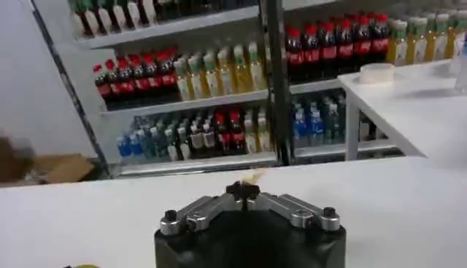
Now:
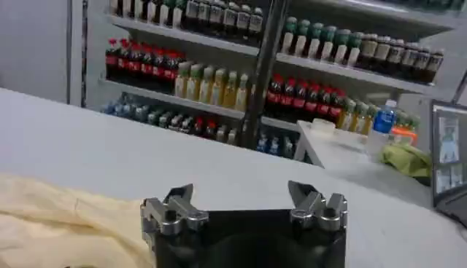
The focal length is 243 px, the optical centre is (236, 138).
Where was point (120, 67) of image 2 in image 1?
[116, 92]
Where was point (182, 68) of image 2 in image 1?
[179, 68]
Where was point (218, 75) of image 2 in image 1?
[221, 58]
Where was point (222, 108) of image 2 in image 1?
[241, 94]
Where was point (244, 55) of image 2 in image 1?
[243, 20]
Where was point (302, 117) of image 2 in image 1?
[341, 69]
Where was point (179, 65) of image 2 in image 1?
[175, 64]
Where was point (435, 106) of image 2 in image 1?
out of view
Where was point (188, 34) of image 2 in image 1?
[170, 25]
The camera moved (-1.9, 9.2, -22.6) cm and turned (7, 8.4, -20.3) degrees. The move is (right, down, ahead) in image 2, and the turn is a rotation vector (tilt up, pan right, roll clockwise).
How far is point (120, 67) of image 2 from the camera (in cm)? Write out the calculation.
Same point in image 1: (116, 92)
Lens distortion: small
With the camera's turn undone = (116, 92) rotated by (-7, -8.4, 20.3) degrees = (93, 72)
Disparity in x = 93 - 120 = -27 px
Pixels from centre = 93 - 236 = -143 px
Depth = (focal length * move right - pixels from centre * move ahead) / disparity = (243 * (-1.9) - (-143) * (-22.6)) / (-27) = (-461.7 - 3231.8) / (-27) = -3693.5 / (-27) = 136.8 cm
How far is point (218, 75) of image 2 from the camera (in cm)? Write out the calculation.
Same point in image 1: (221, 58)
Lens distortion: small
With the camera's turn undone = (221, 58) rotated by (-7, -8.4, 20.3) degrees = (210, 82)
Disparity in x = 210 - 218 = -8 px, too small to triangulate
Depth ≈ 137.2 cm
